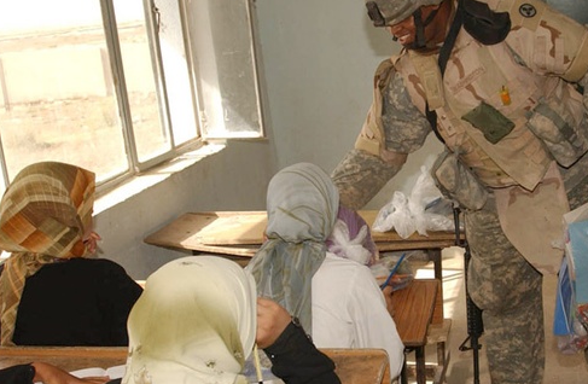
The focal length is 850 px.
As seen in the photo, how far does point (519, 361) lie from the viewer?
3.04 meters

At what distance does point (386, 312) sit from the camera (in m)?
2.20

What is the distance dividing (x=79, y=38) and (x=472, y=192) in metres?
2.12

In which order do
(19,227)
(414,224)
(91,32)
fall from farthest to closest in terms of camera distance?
1. (91,32)
2. (414,224)
3. (19,227)

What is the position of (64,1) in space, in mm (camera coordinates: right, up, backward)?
(-1015, 852, -4052)

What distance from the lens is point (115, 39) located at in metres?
4.26

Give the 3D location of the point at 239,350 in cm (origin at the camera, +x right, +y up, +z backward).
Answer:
(-8, -25, -137)

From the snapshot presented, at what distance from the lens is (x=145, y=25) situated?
4746 mm

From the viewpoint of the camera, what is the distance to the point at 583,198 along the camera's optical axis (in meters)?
2.86

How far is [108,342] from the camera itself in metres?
2.55

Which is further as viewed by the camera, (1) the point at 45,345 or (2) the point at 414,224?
(2) the point at 414,224

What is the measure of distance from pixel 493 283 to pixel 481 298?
9 cm

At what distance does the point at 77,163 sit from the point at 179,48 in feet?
3.65

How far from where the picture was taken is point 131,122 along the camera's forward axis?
14.3 ft

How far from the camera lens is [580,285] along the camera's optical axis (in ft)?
8.46

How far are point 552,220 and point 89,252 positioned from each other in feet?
4.90

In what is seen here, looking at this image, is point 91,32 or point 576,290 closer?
point 576,290

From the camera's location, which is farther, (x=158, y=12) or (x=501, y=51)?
(x=158, y=12)

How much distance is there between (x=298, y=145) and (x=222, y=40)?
1.06m

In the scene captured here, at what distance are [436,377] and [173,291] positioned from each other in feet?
8.47

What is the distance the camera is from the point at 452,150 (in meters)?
2.91

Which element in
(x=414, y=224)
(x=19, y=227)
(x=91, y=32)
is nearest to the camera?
(x=19, y=227)

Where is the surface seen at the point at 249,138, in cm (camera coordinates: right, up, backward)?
(-23, 29, -473)
